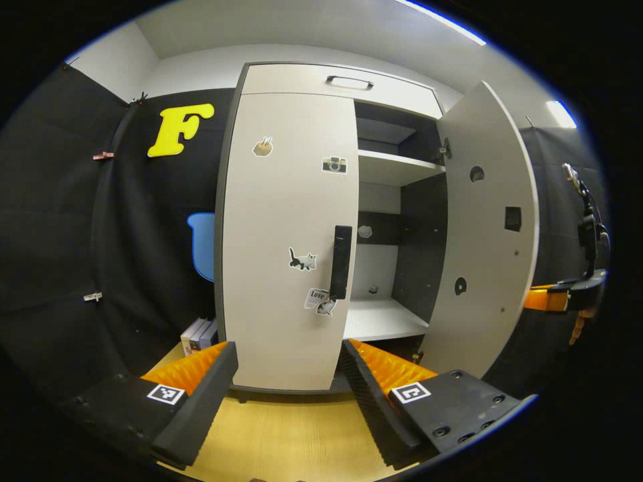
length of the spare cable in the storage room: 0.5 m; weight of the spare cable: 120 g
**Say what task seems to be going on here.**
opening or closing a cabinet door

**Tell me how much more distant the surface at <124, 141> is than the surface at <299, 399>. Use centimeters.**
Roughly 8.0 cm

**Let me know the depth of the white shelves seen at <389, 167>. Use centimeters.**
Roughly 51.3 cm

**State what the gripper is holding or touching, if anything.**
The gripper doesn't appear to be holding anything; its jaws are open and empty.

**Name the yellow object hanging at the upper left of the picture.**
a yellow letter F

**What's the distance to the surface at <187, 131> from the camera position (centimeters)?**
Roughly 66.9 cm

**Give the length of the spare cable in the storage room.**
0.5 m

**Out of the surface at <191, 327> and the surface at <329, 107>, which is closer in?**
The surface at <329, 107>

